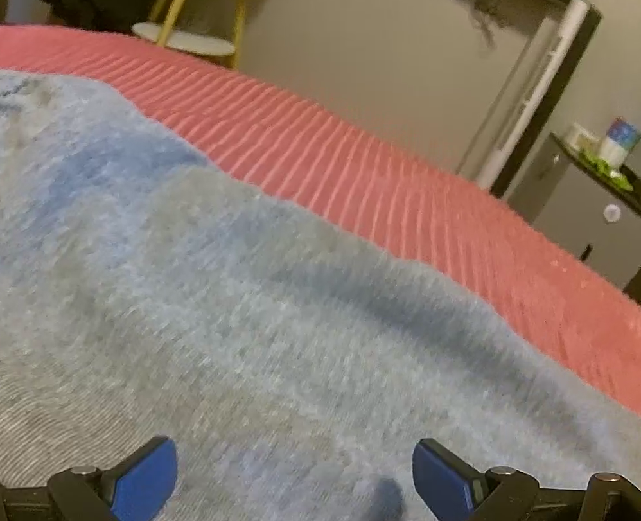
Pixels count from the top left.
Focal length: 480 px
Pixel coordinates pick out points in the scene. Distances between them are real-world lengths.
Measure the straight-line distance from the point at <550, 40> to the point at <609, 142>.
0.47 m
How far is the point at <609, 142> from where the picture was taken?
1.65 m
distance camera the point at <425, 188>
0.49 m
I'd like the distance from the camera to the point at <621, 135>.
1.62 m
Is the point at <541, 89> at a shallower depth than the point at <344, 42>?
Yes
